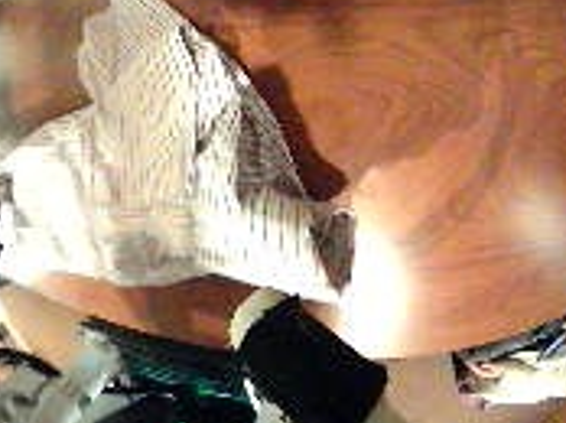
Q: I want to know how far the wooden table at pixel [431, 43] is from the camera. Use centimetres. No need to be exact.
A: 13
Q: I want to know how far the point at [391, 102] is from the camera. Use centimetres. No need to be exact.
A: 16
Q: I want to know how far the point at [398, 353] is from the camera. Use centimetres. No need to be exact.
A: 24
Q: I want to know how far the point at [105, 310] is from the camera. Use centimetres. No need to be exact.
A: 32
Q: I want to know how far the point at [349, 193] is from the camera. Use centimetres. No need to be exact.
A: 18
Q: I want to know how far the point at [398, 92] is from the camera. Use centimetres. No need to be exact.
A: 15
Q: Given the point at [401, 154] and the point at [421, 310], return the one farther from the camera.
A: point at [421, 310]
